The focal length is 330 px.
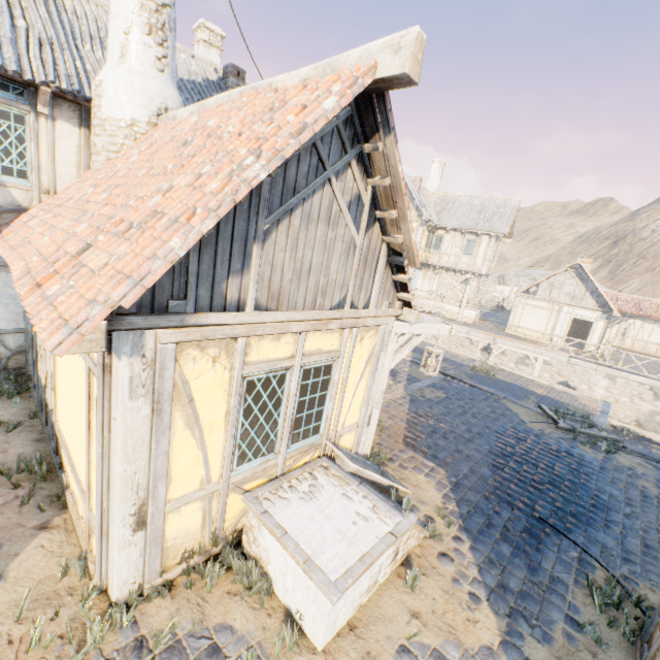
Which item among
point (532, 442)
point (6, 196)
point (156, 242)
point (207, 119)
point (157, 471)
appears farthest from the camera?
point (532, 442)

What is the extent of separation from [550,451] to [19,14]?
15.0m

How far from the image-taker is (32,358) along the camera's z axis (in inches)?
254

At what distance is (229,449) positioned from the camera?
12.5 ft

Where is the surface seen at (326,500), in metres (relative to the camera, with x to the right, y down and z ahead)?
(-0.05, 2.24, 4.34)

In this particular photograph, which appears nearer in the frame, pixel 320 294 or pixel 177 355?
pixel 177 355

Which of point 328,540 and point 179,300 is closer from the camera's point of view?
point 179,300

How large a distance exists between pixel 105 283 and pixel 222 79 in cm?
1134

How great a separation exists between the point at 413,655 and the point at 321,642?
3.30 feet

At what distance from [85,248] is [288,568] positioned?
394 cm

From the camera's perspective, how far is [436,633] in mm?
3709

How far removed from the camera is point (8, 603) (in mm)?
3270

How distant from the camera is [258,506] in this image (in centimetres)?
400

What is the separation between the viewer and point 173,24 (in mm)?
6691

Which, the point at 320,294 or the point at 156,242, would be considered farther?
the point at 320,294

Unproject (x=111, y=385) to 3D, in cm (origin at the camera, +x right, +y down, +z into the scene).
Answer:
(-195, 49, 296)

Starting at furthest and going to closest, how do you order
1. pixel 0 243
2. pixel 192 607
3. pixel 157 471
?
pixel 0 243 → pixel 192 607 → pixel 157 471

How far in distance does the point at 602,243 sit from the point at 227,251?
3886 inches

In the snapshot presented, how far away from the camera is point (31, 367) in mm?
6637

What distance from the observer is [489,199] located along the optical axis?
26219mm

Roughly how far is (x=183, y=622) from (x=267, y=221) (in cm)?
418

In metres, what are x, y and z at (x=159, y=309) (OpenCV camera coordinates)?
(-1.47, -0.17, 2.84)

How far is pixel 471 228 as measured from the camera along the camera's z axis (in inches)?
991
